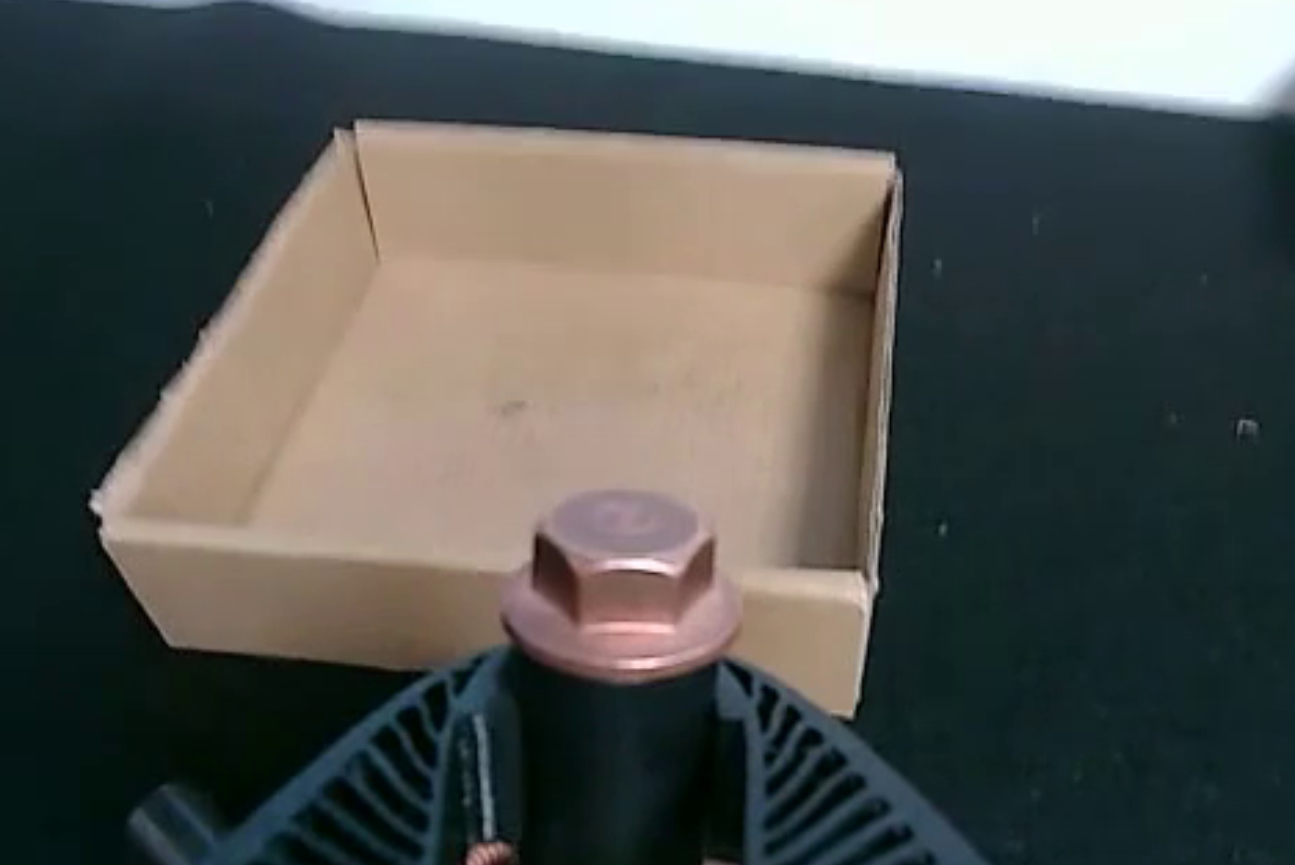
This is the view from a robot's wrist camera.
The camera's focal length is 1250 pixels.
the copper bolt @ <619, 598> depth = 0.114 m.
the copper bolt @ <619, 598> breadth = 0.021 m.
